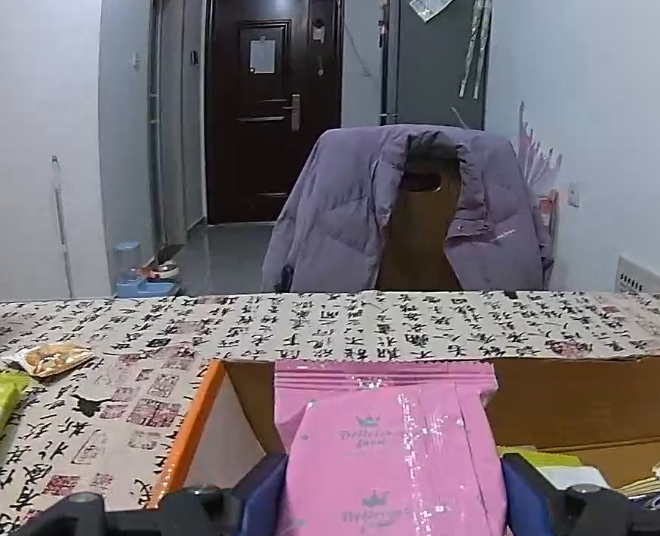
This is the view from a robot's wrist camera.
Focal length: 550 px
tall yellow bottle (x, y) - No tall yellow bottle in this image.
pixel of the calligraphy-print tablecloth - 328,326
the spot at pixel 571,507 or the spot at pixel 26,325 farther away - The spot at pixel 26,325.
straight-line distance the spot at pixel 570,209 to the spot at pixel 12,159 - 2.548 m.
